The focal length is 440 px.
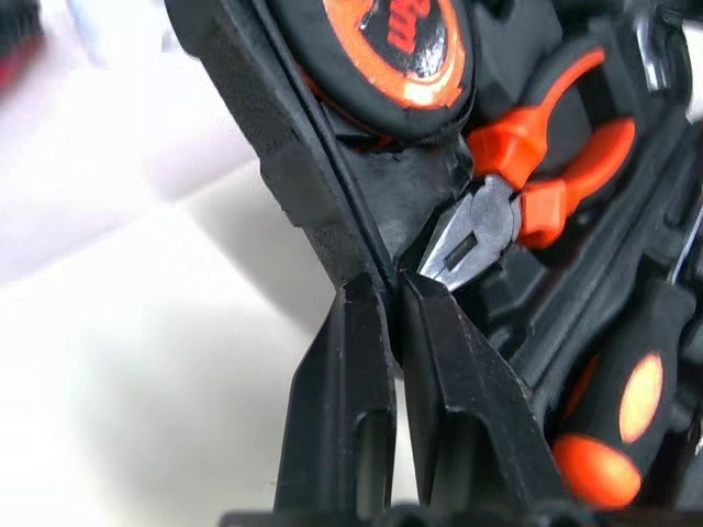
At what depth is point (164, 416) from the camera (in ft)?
0.46

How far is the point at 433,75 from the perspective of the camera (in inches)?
4.17

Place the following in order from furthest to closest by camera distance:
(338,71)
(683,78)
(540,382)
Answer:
1. (683,78)
2. (540,382)
3. (338,71)

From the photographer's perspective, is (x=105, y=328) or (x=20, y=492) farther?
(x=105, y=328)

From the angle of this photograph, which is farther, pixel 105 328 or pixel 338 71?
pixel 105 328

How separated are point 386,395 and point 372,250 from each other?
38 millimetres

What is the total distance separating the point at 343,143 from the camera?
103mm

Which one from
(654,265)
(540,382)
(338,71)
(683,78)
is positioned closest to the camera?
(338,71)

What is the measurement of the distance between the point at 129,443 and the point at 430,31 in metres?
0.15

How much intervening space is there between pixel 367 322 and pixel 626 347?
9.1 cm

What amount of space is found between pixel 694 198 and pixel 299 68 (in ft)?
0.54

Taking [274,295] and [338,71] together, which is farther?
[274,295]

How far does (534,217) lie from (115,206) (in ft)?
0.59

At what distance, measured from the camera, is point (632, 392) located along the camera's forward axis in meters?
0.12

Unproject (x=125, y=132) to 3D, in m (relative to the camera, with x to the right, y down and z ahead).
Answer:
(-0.131, -0.077, 0.249)

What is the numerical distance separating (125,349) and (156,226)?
0.197ft

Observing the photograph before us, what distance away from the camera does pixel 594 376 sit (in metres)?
0.12

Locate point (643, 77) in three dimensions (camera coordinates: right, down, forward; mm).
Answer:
(117, -76, 171)

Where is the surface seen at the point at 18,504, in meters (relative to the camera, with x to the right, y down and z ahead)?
(-0.095, 0.068, 0.122)

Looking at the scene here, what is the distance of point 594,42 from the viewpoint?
6.04 inches

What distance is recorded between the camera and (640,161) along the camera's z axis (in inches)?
6.34

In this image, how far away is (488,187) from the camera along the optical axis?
0.12 metres

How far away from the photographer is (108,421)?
0.14 metres
